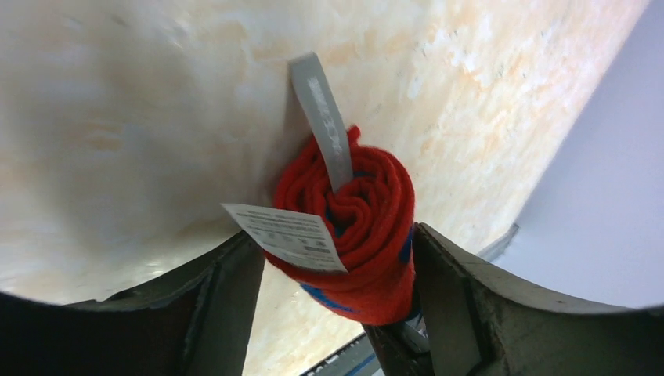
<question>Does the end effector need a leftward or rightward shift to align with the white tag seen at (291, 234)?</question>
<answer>Left.</answer>
